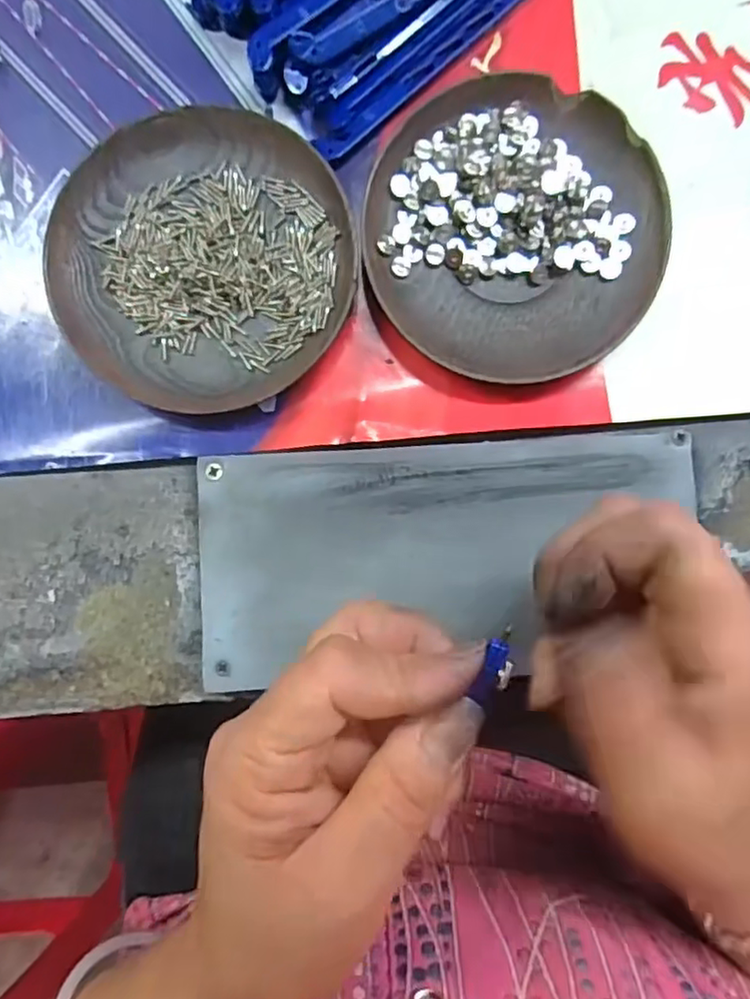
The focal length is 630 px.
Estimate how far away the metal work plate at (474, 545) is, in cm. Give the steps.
Edge pixels: (199, 545), (695, 512)
Real size ≈ 19.5 cm
Size in the image = √((695 - 199)² + (545 - 512)²) = 497 px
Distance from the camera = focal length × real size / size in the image = 630 × 19.5 / 497 = 24.7 cm
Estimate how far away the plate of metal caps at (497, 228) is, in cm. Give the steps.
Edge pixels: (516, 72), (516, 386)
Real size ≈ 12.4 cm
Size in the image = 386 - 72 = 314 px
Distance from the camera = focal length × real size / size in the image = 630 × 12.4 / 314 = 24.9 cm
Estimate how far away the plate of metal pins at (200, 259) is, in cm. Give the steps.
Edge pixels: (44, 259), (356, 259)
Real size ≈ 12.4 cm
Size in the image = 356 - 44 = 312 px
Distance from the camera = focal length × real size / size in the image = 630 × 12.4 / 312 = 25.0 cm
